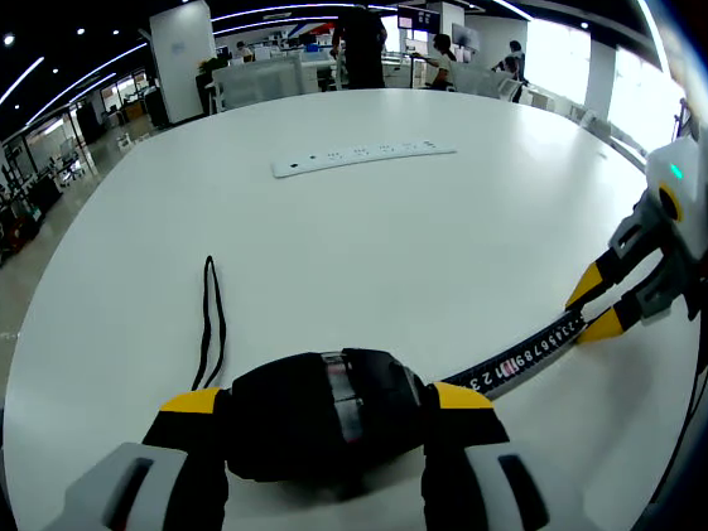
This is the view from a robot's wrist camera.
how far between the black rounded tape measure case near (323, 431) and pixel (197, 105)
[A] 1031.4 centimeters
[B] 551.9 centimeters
B
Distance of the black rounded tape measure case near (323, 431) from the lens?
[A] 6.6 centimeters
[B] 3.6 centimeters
A
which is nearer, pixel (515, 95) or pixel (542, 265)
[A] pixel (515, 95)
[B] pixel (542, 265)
B
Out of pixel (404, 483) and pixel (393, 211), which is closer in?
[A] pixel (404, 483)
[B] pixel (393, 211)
A
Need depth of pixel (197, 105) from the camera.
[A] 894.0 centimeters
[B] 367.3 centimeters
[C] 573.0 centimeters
B
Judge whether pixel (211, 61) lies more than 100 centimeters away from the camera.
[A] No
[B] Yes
B
